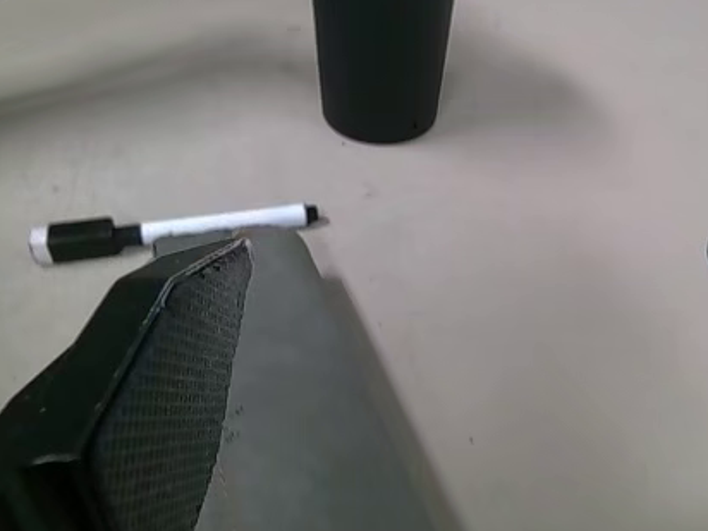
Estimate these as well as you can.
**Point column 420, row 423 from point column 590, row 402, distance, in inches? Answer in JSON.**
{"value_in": 2.2}

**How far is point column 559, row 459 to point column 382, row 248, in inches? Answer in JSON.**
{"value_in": 4.4}

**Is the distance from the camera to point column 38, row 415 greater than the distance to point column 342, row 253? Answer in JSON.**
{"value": false}

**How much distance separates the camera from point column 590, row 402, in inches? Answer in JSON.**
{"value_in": 8.8}

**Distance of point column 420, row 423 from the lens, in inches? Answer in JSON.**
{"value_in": 8.6}

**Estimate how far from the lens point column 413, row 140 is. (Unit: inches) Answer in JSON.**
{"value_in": 13.6}

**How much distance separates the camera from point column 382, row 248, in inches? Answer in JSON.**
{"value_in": 11.1}

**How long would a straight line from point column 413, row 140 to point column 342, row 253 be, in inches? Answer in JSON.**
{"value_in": 3.7}

